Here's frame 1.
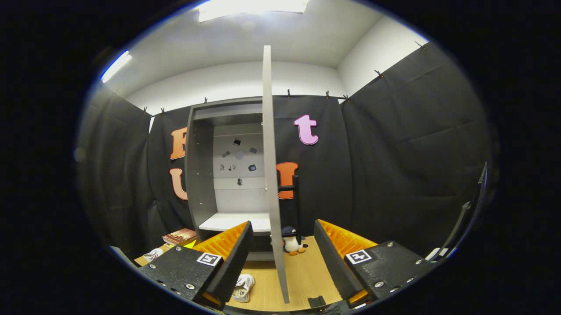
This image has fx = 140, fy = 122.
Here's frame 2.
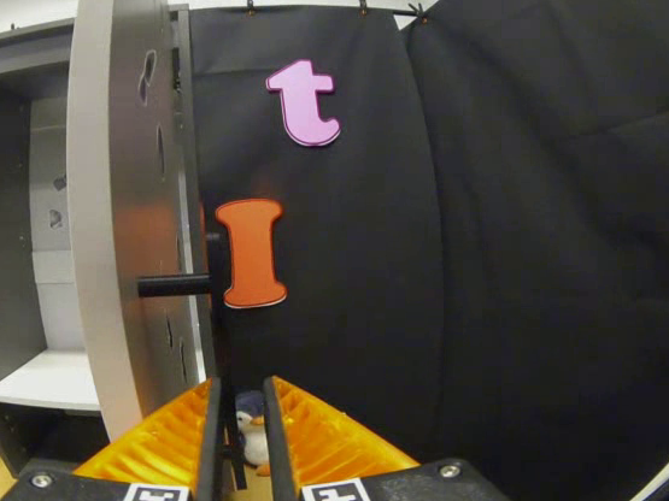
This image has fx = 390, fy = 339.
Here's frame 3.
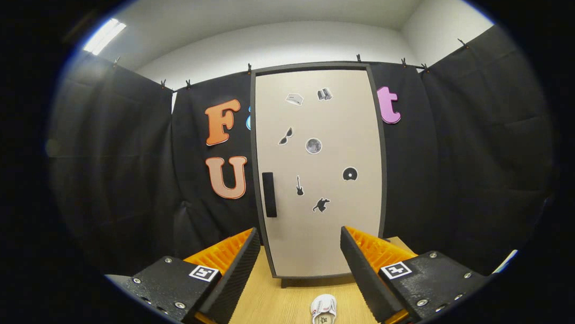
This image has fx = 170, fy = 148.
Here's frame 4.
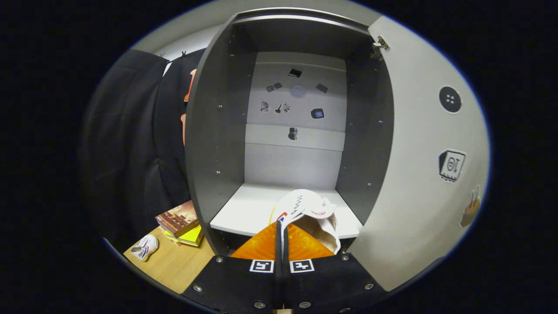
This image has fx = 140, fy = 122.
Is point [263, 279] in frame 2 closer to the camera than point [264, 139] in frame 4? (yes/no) No
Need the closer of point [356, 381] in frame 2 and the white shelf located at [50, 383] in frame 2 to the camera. The white shelf located at [50, 383] in frame 2
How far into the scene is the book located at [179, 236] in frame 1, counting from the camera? 60.9 centimetres
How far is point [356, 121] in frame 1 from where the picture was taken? 98.4 centimetres
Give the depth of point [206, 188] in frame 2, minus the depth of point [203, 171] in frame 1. 21.4 centimetres
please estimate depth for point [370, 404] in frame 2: 97.1 centimetres
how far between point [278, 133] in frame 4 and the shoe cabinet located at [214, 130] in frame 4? 26.9 centimetres
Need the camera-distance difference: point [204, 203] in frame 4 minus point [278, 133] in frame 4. -25.6 centimetres
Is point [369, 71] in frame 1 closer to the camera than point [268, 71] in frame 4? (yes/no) No
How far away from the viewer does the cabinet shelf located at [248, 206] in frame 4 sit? 34.8 centimetres
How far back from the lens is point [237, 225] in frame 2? 87.6 centimetres
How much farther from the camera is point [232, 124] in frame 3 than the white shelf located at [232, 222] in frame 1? 45.0 centimetres
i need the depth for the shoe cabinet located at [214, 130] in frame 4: 26.4 centimetres
